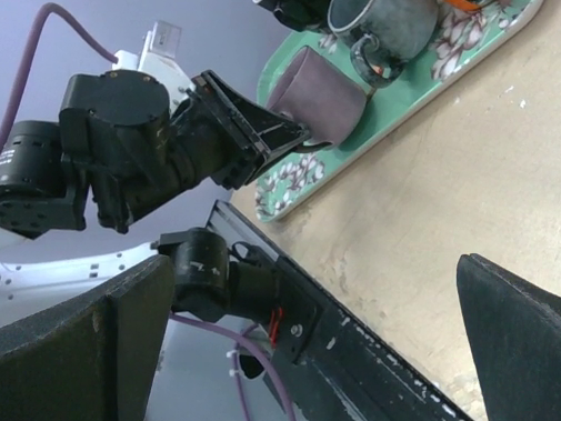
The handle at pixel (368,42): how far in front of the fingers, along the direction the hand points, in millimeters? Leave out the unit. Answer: 328
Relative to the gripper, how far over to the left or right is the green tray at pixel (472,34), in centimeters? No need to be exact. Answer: right: 14
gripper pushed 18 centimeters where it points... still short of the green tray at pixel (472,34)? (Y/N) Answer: Y
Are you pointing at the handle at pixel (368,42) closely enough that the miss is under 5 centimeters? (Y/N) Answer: N
